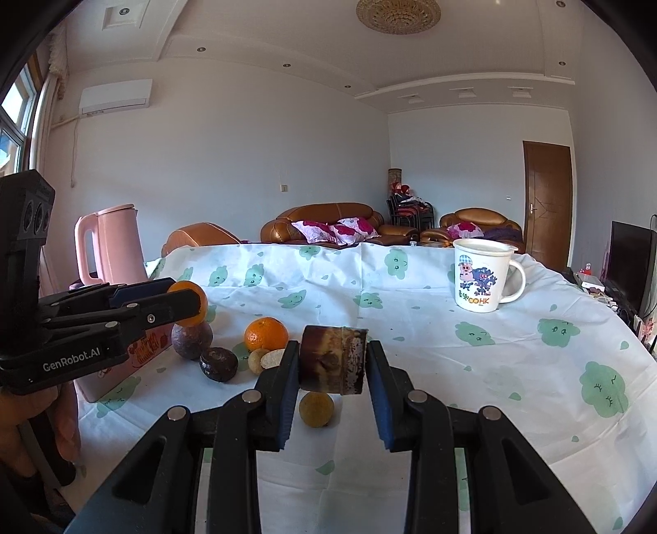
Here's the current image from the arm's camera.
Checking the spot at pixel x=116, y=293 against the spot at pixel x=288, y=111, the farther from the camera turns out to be the spot at pixel x=288, y=111.
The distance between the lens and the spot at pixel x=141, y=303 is 4.5in.
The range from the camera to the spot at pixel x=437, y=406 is 2.7in.
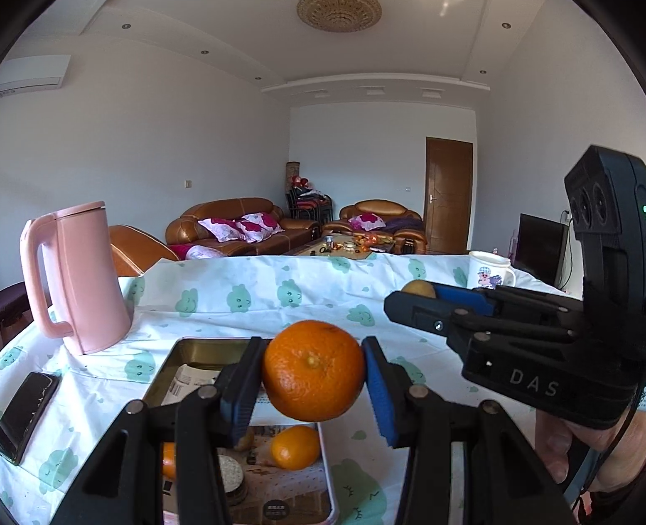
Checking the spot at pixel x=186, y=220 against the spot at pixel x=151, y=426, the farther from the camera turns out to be the spot at pixel x=186, y=220.
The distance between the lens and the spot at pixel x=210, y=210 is 106.0in.
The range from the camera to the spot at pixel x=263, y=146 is 153.4in.
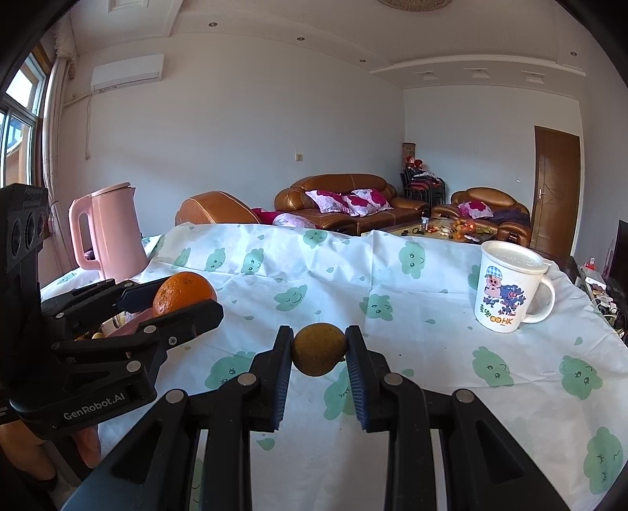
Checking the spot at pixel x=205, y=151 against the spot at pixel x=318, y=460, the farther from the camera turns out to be the spot at pixel x=205, y=151.
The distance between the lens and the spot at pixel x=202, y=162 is 84.0in.
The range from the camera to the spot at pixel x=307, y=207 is 101.6in.
